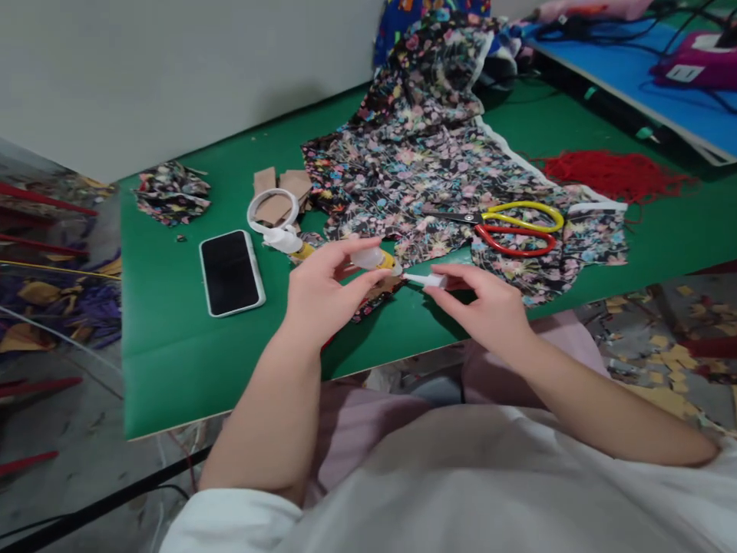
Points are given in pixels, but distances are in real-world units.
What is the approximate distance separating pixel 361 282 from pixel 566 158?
1.097 ft

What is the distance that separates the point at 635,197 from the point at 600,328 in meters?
0.840

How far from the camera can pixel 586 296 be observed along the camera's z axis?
0.224 metres

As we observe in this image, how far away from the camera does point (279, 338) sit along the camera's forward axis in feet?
0.674

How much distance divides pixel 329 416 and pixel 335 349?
0.132m

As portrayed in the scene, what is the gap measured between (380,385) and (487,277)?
0.912 metres

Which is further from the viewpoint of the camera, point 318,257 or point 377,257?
point 377,257

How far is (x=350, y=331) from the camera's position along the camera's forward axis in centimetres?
28.5

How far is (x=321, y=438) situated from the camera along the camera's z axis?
292 mm

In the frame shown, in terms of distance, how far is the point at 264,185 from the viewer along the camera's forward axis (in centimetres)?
39.1

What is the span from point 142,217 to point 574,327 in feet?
2.444

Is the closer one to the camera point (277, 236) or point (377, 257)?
point (377, 257)

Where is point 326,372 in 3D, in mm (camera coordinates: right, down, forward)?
(-46, 144, 279)

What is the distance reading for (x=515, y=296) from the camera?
7.58 inches

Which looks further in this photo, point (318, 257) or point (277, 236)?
point (277, 236)

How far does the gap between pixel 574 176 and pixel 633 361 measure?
0.973 metres

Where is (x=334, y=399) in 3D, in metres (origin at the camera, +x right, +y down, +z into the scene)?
(-0.046, 0.229, 0.345)

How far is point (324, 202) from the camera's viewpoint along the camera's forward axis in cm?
34.1

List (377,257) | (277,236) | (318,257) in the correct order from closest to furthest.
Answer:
(318,257) < (377,257) < (277,236)

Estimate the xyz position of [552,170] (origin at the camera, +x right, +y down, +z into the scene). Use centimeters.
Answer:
(23.2, -17.8, 27.9)

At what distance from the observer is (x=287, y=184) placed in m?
0.377

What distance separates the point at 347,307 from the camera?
20.5 cm

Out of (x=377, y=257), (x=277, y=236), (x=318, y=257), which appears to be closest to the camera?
(x=318, y=257)
